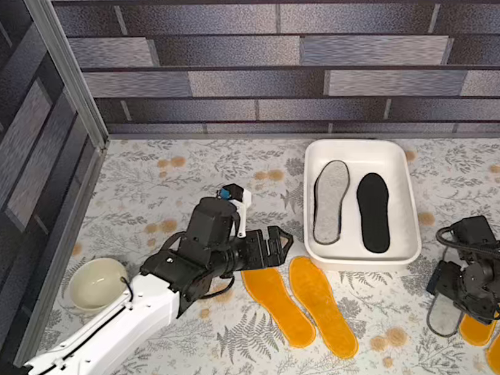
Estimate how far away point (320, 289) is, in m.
0.943
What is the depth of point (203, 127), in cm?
125.3
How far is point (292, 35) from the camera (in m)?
1.048
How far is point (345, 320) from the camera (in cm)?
90.9
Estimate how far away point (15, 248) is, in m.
0.899
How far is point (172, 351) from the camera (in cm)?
86.9
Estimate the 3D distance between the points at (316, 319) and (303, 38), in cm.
63.6
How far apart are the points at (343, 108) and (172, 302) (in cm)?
79.0
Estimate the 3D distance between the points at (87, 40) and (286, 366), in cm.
85.0
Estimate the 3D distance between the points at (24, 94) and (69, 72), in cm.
16.2
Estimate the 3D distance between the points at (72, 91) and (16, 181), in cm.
30.8
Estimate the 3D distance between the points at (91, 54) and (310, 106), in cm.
55.9
